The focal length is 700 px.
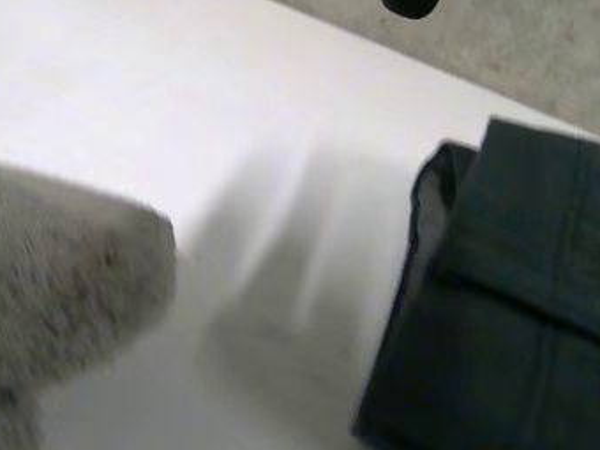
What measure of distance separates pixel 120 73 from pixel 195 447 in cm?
21.2

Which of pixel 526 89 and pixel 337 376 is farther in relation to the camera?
pixel 526 89

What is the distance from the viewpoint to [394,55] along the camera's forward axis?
1.706 ft

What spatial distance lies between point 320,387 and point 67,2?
0.275 m

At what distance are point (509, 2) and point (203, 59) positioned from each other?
0.784 feet

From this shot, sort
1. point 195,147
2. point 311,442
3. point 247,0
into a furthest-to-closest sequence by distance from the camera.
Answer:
point 247,0
point 195,147
point 311,442

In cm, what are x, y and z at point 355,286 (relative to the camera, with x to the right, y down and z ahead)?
(2.5, 2.8, 33.1)

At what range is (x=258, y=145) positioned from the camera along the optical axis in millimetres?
374

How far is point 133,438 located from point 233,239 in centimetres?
10.7

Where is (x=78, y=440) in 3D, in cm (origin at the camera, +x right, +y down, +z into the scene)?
(-7.5, 7.2, 23.2)

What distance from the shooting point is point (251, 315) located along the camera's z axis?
29.5cm

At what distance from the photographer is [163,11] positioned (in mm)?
440

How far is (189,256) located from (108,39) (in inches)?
6.46

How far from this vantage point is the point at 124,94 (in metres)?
0.359

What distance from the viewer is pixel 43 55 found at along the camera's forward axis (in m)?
0.355

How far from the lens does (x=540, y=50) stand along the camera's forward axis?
1.727 ft

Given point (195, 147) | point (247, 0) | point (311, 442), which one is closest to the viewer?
point (311, 442)

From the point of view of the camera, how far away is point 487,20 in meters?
0.521

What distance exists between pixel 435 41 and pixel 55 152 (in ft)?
1.085

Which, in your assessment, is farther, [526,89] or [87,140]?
[526,89]

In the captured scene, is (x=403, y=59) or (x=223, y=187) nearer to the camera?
(x=223, y=187)

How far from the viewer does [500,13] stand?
0.517 metres

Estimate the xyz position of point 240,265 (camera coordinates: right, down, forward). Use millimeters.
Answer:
(-27, 18, 310)
